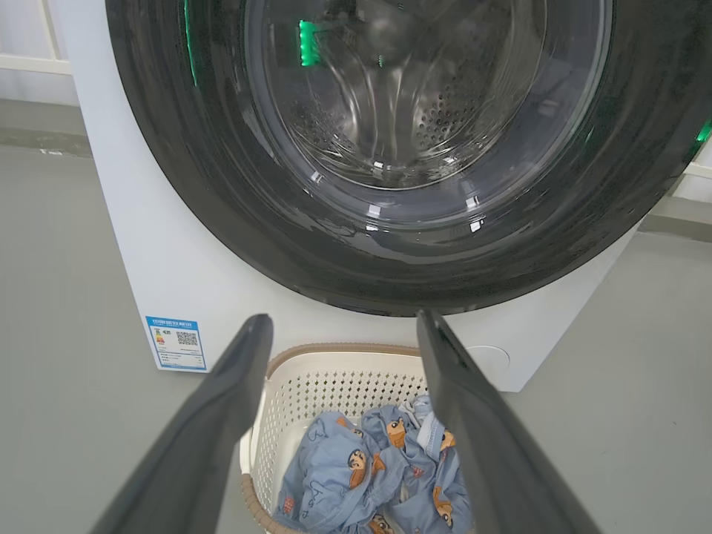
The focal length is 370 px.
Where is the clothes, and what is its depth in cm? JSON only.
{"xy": [371, 474], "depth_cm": 41.4}
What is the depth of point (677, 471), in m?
0.534
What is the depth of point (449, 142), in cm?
37.8
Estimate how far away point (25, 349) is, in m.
0.527
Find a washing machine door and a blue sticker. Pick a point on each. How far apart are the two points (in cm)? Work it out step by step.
Washing machine door: at (252, 185), depth ≈ 33.4 cm
Blue sticker: at (176, 343), depth ≈ 48.1 cm
Difference across the image ≈ 22.6 cm
Depth difference = 48.1 − 33.4 = 14.7 cm
Straight-line distance = √(difference across the image² + depth difference²) = √(22.6² + 14.7²) = 27.0 cm
